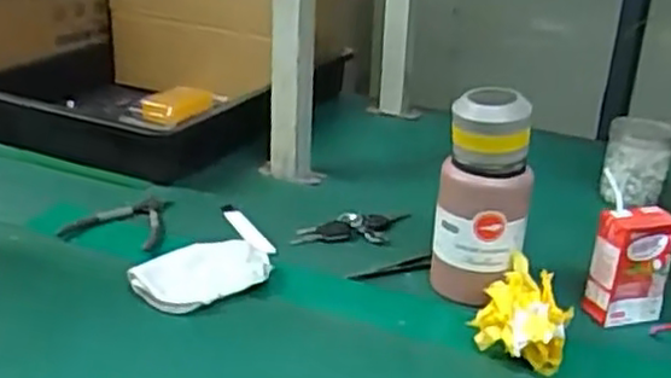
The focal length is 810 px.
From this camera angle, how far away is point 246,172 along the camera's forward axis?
1.084 m

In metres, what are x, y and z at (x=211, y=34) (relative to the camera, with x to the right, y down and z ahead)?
(-0.187, -0.233, 1.247)

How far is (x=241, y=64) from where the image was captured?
4.121 ft

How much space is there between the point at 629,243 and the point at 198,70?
75.9 centimetres

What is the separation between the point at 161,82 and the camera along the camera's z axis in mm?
1322

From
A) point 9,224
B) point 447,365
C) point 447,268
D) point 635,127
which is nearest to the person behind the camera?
point 447,365

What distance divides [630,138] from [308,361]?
22.40 inches

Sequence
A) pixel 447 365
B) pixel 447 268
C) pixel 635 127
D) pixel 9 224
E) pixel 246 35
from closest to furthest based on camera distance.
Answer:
pixel 447 365, pixel 447 268, pixel 9 224, pixel 635 127, pixel 246 35

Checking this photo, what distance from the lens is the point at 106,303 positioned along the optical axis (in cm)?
76.4

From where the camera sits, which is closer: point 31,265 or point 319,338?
point 319,338

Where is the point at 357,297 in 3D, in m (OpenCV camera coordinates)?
(0.022, 0.108, 0.802)

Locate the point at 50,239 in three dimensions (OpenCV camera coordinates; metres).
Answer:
(-0.298, 0.054, 0.853)

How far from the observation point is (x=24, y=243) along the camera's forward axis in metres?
0.849

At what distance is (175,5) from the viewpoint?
4.111 ft

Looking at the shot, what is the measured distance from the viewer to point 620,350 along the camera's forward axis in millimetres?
745

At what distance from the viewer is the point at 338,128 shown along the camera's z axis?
1258 mm

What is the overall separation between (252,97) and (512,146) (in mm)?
505

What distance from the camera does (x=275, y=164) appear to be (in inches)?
42.22

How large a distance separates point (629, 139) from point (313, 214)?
0.423 metres

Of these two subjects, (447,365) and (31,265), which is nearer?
(447,365)

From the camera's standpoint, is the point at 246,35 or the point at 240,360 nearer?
the point at 240,360

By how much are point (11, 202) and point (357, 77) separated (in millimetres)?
674

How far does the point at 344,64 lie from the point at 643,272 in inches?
28.97
